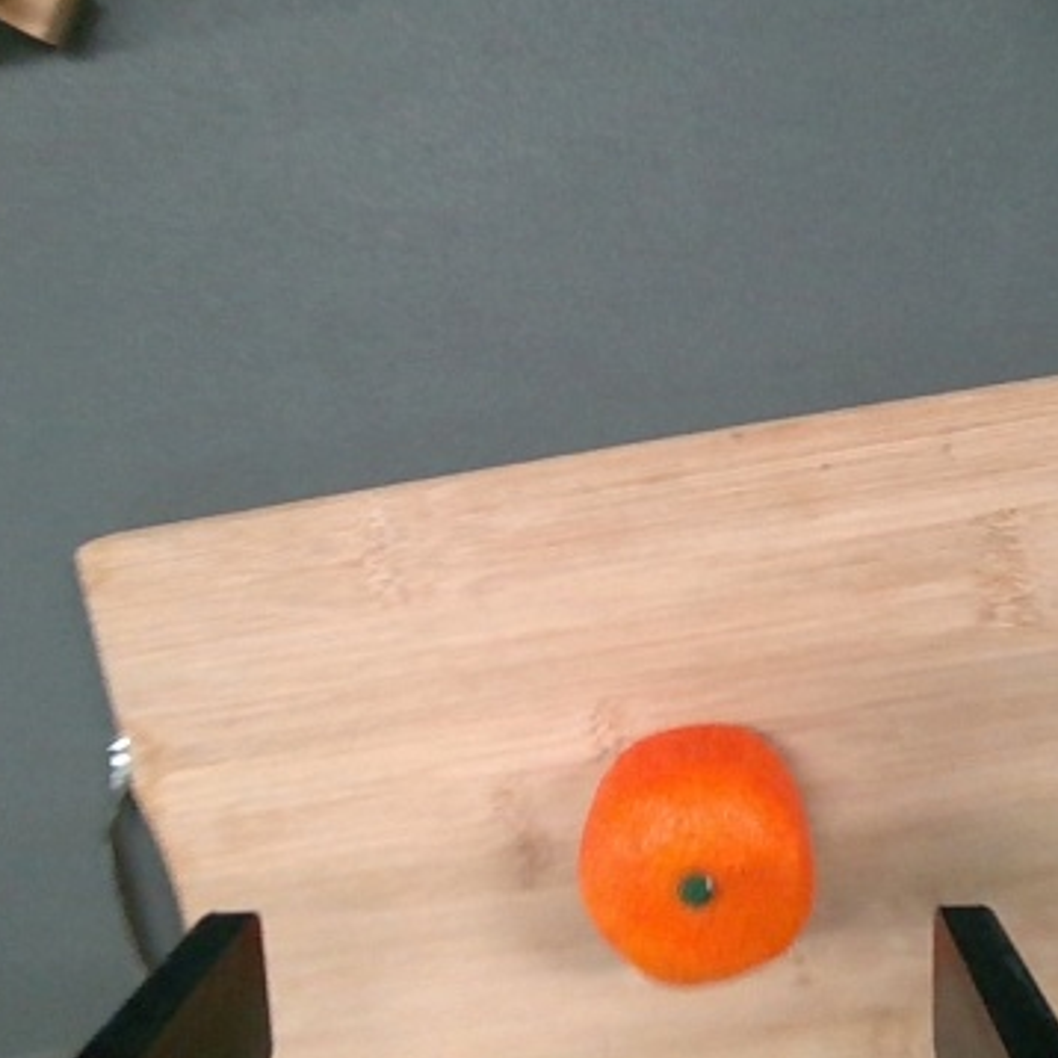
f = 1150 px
Can you tell whether the orange located at x=698, y=846 is broader than 90 mm? Reply YES or NO.
NO.
Which of the board and the orange located at x=698, y=846 is at the greater distance from the camera?
The board.
Give me the direct distance from the board located at x=382, y=687 to the orange located at x=698, y=846. A rough figure will do.
114 mm.
